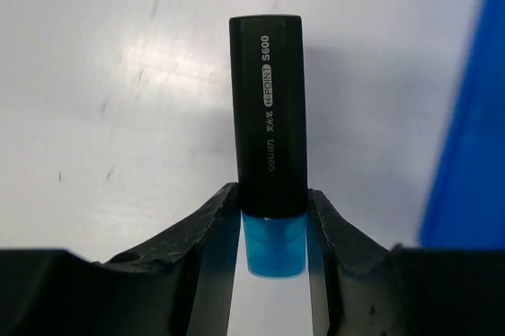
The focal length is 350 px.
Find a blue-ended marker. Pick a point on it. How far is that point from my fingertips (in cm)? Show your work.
Where the fingertips would meet: pixel (273, 195), depth ≈ 14.9 cm
Blue-ended marker: pixel (266, 48), depth ≈ 12.0 cm
Forward = object depth − fingertip depth = 12.0 − 14.9 = -2.9 cm
Right of the fingertips ≈ -0.1 cm
Down from the fingertips ≈ -5.3 cm
Total distance = √(forward² + right² + down²) = √((-2.9)² + (-0.1)² + (-5.3)²) = 6.0 cm
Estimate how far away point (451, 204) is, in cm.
20.1
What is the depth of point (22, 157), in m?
0.206
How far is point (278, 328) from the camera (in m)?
0.242
